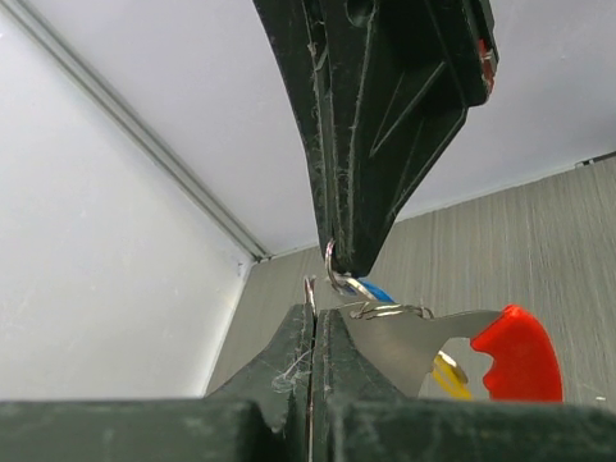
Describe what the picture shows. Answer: A dark gripper at the bottom edge points toward a metal ring and some coloured tags or keys hanging below a black, tapering object, with white panels and a grey-brown surface behind.
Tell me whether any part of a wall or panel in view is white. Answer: Yes, there are plain white surfaces in view.
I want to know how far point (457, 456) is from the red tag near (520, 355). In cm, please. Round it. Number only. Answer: 15
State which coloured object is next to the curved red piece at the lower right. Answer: A small yellow object is next to the curved red piece.
